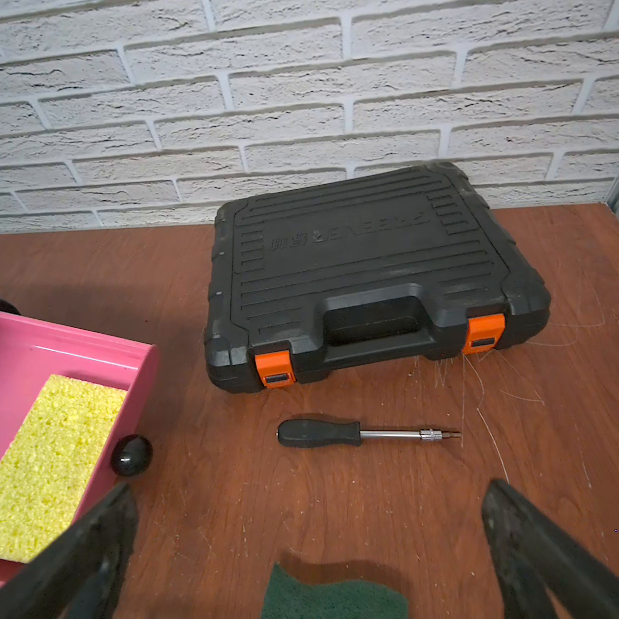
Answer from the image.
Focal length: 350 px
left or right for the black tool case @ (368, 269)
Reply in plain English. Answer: From the hand's current position, the black tool case is to the right.
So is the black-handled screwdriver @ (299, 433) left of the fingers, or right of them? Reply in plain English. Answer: Measured against the claw, the black-handled screwdriver lies left.
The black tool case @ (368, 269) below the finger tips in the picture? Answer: No.
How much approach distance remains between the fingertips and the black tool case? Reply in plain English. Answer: The forward offset of the black tool case from the gripper's fingertips along the tool axis is 31.1 cm.
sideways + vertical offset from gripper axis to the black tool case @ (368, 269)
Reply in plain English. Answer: The alignment correction needed for the black tool case @ (368, 269) in the gripper's own frame is 6.2 cm to the right and 5.7 cm down.
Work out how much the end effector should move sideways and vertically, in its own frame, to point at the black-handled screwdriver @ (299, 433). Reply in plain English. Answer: The sideways and vertical offset from the gripper's axis to the black-handled screwdriver @ (299, 433) is 1.4 cm to the left and 18.0 cm down.
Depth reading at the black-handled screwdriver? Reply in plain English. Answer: The range from the camera to the black-handled screwdriver is 35.4 cm.
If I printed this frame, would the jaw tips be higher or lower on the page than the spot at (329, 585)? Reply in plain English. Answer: In the frame, the jaw tips appear higher than the spot at (329, 585).
